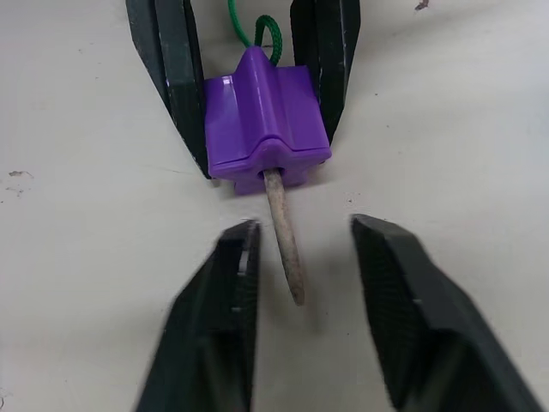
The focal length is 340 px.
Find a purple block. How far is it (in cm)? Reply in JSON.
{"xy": [263, 119], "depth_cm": 8.6}
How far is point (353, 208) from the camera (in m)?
0.104
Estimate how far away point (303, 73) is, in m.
0.100
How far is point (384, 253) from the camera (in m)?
0.073
